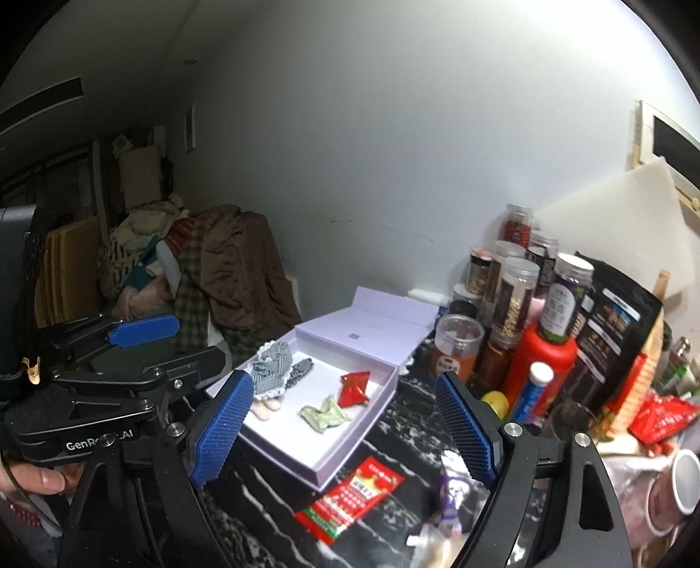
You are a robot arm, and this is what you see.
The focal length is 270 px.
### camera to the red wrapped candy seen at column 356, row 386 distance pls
About 0.418 m.

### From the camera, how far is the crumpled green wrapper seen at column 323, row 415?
About 0.388 m.

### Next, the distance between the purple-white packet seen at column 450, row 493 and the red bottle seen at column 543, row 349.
About 0.227 m.

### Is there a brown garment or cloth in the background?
Yes, on the left.

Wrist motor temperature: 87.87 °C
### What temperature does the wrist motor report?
87.87 °C

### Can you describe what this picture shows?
A gripper with blue pads is held over a black marbled table with a box of small items, some packets, and a cluster of jars and bottles by a pale wall.

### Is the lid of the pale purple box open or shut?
The lid is open.

